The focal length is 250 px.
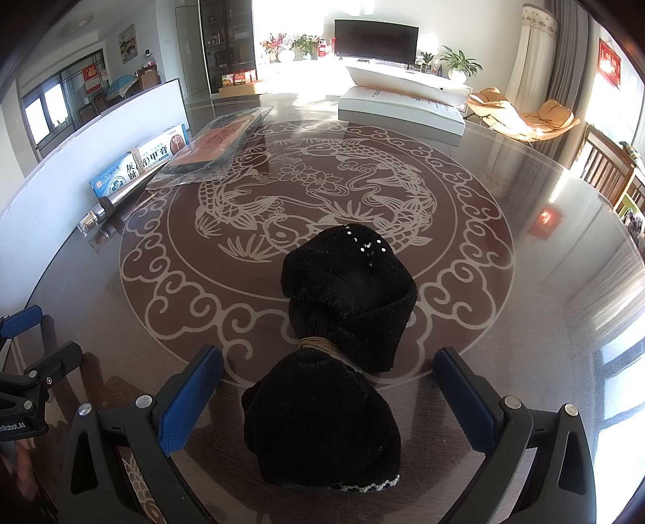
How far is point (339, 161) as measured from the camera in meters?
0.225

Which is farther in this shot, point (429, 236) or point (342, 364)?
point (429, 236)

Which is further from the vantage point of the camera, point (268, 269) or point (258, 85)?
point (258, 85)

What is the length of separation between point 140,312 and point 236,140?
209mm

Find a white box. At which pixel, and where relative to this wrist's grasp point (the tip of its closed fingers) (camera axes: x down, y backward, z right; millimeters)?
[403, 107], offset (-301, -177, 118)

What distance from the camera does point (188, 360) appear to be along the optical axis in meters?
0.112

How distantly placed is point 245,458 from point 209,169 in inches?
9.40

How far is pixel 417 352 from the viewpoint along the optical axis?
4.59 inches

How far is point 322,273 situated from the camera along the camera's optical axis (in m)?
0.099

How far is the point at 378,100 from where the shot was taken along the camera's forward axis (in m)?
0.314

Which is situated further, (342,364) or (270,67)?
(270,67)

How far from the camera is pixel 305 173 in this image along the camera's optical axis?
211 mm

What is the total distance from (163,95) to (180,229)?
28.1 centimetres

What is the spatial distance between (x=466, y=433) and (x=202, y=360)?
0.108 meters

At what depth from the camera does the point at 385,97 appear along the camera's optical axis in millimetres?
325

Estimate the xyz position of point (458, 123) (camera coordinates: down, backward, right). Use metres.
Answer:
(-0.240, -0.290, 0.204)

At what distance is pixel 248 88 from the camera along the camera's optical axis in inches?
84.14

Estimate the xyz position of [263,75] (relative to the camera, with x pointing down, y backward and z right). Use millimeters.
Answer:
(-2435, -2186, -759)
